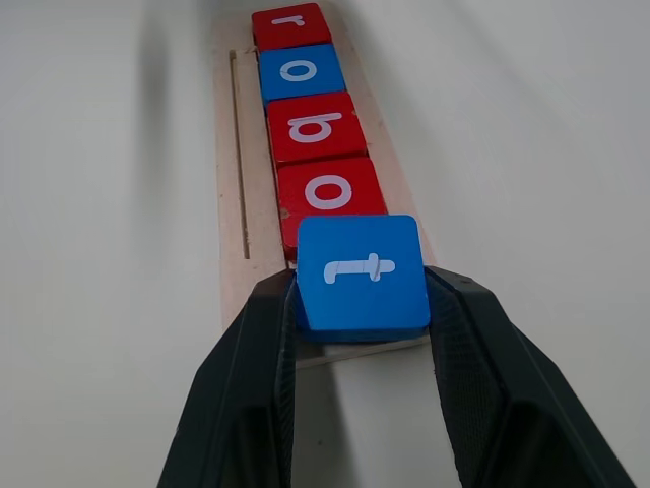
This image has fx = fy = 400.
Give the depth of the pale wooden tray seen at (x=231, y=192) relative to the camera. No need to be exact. approx. 5 inches
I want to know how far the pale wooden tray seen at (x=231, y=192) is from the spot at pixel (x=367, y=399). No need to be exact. approx. 3 inches
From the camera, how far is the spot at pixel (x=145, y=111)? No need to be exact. approx. 7 inches
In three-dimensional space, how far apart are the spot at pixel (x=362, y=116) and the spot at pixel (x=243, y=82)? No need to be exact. approx. 2 inches
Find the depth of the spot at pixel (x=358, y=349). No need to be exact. approx. 4 inches
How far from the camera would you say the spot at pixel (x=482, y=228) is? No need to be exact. approx. 5 inches
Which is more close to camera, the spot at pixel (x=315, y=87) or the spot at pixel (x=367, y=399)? the spot at pixel (x=367, y=399)
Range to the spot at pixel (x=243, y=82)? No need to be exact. approx. 6 inches
